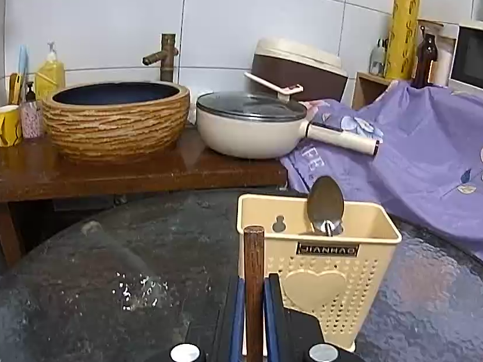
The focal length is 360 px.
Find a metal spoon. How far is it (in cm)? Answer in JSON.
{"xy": [325, 204], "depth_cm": 34.1}
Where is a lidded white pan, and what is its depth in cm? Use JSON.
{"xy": [250, 123], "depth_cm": 79.2}
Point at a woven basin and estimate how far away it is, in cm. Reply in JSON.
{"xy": [118, 117], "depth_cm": 69.7}
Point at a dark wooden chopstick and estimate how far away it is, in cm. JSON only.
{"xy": [253, 268], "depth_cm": 12.0}
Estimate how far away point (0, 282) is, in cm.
38.7
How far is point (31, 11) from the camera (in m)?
0.848
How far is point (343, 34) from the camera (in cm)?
124.6
